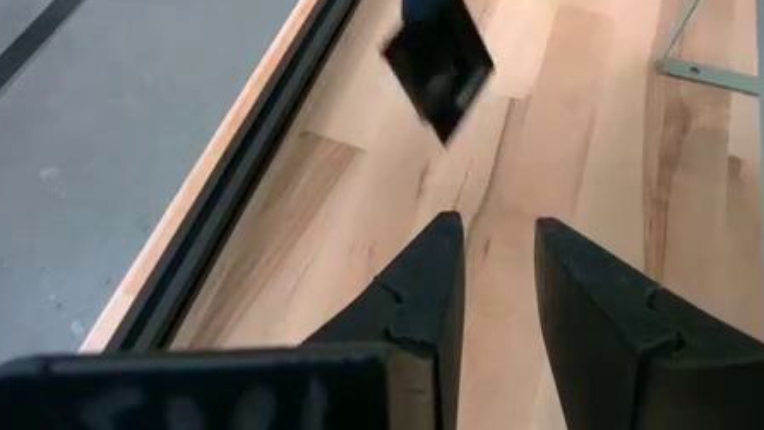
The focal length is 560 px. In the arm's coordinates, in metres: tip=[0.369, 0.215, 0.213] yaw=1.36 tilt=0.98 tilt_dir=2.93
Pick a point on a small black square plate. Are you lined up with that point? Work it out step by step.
Small black square plate: pixel (439, 69)
Where the gripper would land if lowered straight down: (477, 422)
Gap right in the image ≈ -0.017 m
Gap up in the image ≈ 0.132 m
Image right, in the arm's axes = (cos(yaw), sin(yaw)) = (cos(1.36), sin(1.36)) = (0.209, 0.978)
Image up, in the arm's axes = (-sin(yaw), cos(yaw)) = (-0.978, 0.209)
Move = gap right × image right + gap up × image up = -0.017 × (0.209, 0.978) + 0.132 × (-0.978, 0.209) = (-0.133, 0.011) m
New position = tip + move = (0.369, 0.215) + (-0.133, 0.011) = (0.236, 0.226) m
Distance to move = √((-0.133)² + 0.011²) = 0.133 m
Lined up (within 0.02 m)? 0.133 ≥ 0.02, so no
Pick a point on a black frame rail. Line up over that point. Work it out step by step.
Black frame rail: pixel (254, 151)
Where the gripper would land if lowered straight down: (477, 422)
Gap right in the image ≈ -0.126 m
Gap up in the image ≈ 0.136 m
Image right, in the arm's axes = (cos(yaw), sin(yaw)) = (cos(1.36), sin(1.36)) = (0.209, 0.978)
Image up, in the arm's axes = (-sin(yaw), cos(yaw)) = (-0.978, 0.209)
Move = gap right × image right + gap up × image up = -0.126 × (0.209, 0.978) + 0.136 × (-0.978, 0.209) = (-0.159, -0.095) m
New position = tip + move = (0.369, 0.215) + (-0.159, -0.095) = (0.210, 0.120) m
Distance to move = √((-0.159)² + (-0.095)²) = 0.185 m
Lined up before moving (within 0.02 m)? 0.185 ≥ 0.02, so no
